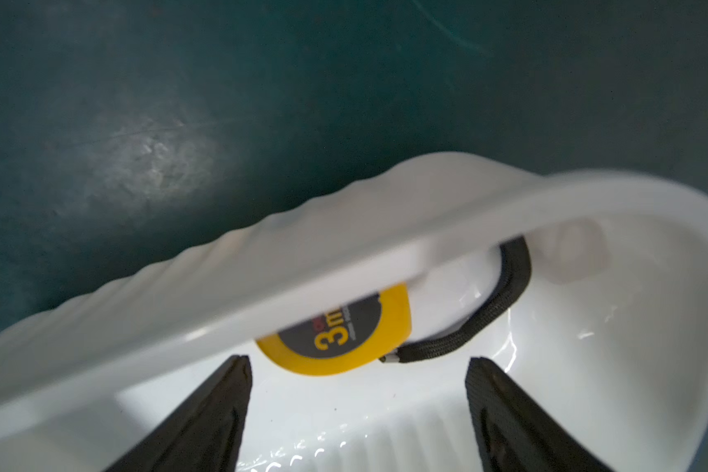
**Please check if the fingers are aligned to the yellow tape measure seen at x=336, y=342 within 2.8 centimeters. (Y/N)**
Y

